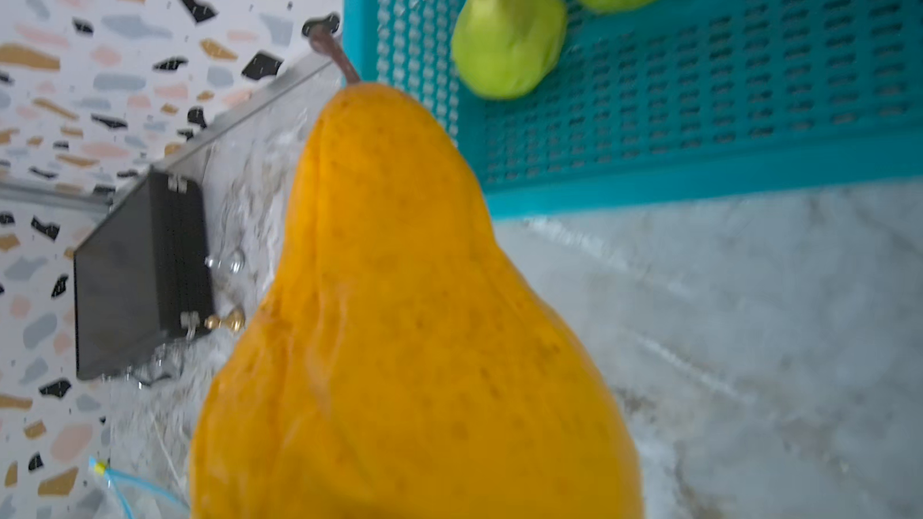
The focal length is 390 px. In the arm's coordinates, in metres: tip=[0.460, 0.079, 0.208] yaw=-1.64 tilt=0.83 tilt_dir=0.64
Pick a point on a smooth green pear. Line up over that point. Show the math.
Smooth green pear: at (510, 34)
Spot straight below the gripper: (580, 386)
Offset right in the image ≈ -0.013 m
Offset up in the image ≈ 0.192 m
Image right, in the arm's axes = (cos(yaw), sin(yaw)) = (cos(-1.64), sin(-1.64)) = (-0.069, -0.998)
Image up, in the arm's axes = (-sin(yaw), cos(yaw)) = (0.998, -0.069)
Move = offset right * image right + offset up * image up = -0.013 * (-0.069, -0.998) + 0.192 * (0.998, -0.069) = (0.193, 0.000) m
Goal = tip + move = (0.460, 0.079) + (0.193, 0.000) = (0.653, 0.079) m
Distance to move = sqrt(0.193^2 + 0.000^2) = 0.193 m
Lined up to begin with (within 0.02 m)? 0.193 >= 0.02, so no
